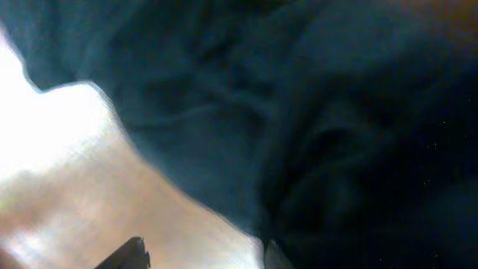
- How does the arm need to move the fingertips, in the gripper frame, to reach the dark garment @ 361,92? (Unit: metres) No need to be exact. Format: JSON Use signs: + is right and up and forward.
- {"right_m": 0.06, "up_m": 0.05, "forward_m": 0.04}
